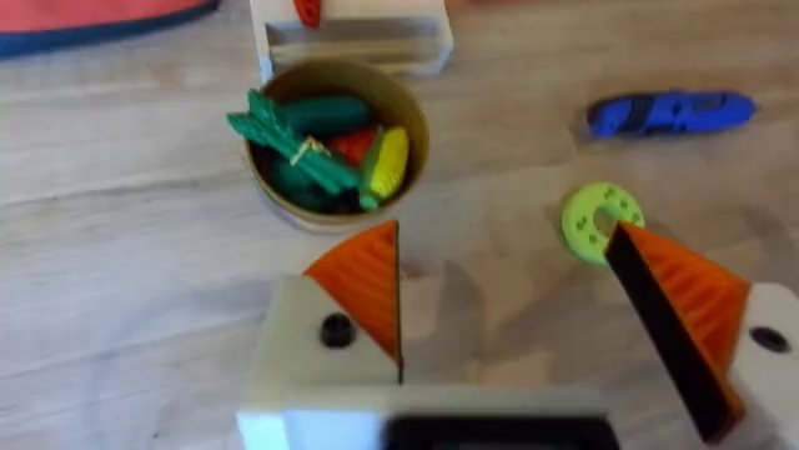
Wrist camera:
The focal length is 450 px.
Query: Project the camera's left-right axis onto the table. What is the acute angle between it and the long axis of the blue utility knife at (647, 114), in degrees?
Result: 7 degrees
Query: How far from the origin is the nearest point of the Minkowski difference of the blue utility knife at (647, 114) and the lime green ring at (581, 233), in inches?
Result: 2.1 inches
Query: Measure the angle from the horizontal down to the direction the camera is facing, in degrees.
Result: 70 degrees
